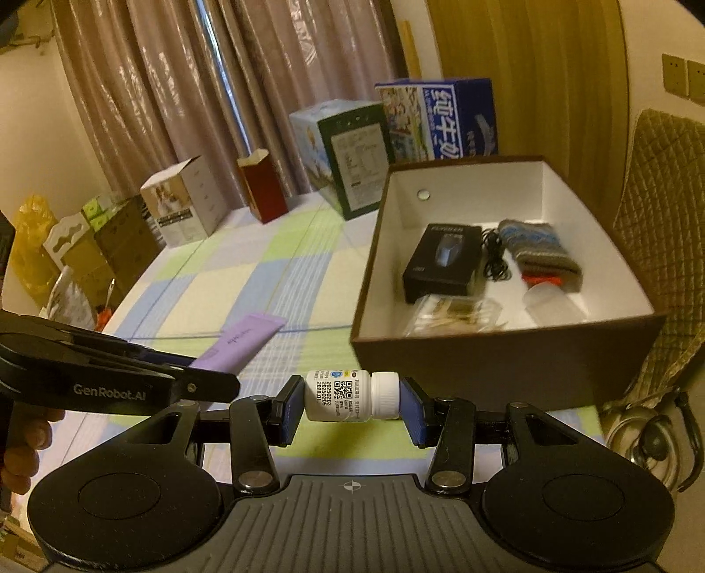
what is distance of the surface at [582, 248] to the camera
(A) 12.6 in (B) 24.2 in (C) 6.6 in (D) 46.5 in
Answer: (A) 12.6 in
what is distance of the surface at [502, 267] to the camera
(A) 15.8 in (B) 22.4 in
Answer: (A) 15.8 in
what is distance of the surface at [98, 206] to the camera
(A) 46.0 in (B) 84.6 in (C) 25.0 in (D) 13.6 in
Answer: (A) 46.0 in
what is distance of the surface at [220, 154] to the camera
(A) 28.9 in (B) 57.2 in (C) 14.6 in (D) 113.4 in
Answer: (B) 57.2 in
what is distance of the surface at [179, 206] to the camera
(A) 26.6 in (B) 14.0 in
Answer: (A) 26.6 in
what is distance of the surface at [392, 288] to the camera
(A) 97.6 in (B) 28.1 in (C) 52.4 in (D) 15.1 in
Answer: (D) 15.1 in
